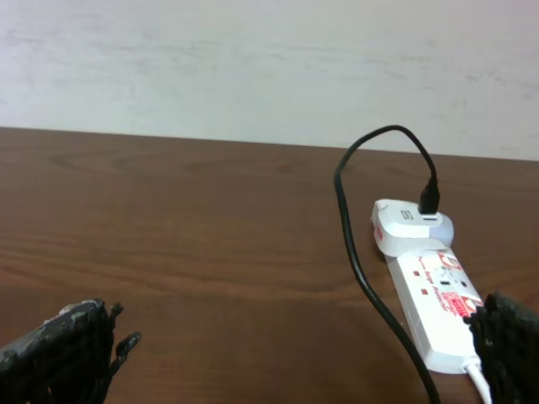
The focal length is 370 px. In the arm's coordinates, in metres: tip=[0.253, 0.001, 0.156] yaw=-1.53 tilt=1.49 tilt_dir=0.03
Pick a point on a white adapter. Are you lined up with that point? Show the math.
White adapter: pixel (439, 296)
Where the gripper would land if it went straight down: below the picture
Gap right in the picture ≈ 0.135 m
Gap up in the picture ≈ 0.165 m
Picture right, in the arm's axes = (cos(yaw), sin(yaw)) = (cos(-1.53), sin(-1.53)) = (0.041, -0.999)
Picture up, in the arm's axes = (-sin(yaw), cos(yaw)) = (0.999, 0.041)
Move = gap right × picture right + gap up × picture up = 0.135 × (0.041, -0.999) + 0.165 × (0.999, 0.041) = (0.170, -0.128) m
Target = tip + move = (0.253, 0.001) + (0.170, -0.128) = (0.423, -0.127) m
Length of the move = √(0.170² + (-0.128)²) = 0.213 m
Lined up (within 0.02 m)? 0.213 ≥ 0.02, so no
